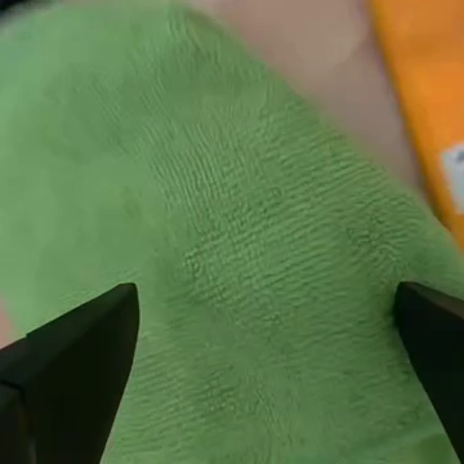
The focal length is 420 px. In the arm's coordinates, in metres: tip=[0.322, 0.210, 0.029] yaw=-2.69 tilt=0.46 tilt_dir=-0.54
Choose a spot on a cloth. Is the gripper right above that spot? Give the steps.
Cloth: at (237, 221)
Going straight down, the gripper lands at: (273, 303)
Error right in the image ≈ -0.011 m
Error up in the image ≈ 0.024 m
Image right, in the arm's axes = (cos(yaw), sin(yaw)) = (cos(-2.69), sin(-2.69)) = (-0.900, -0.436)
Image up, in the arm's axes = (-sin(yaw), cos(yaw)) = (0.436, -0.900)
Move = error right × image right + error up × image up = -0.011 × (-0.900, -0.436) + 0.024 × (0.436, -0.900) = (0.020, -0.017) m
New position = tip + move = (0.322, 0.210) + (0.020, -0.017) = (0.342, 0.193) m
Distance to move = √(0.020² + (-0.017)²) = 0.026 m
Lined up (within 0.02 m)? 0.026 ≥ 0.02, so no
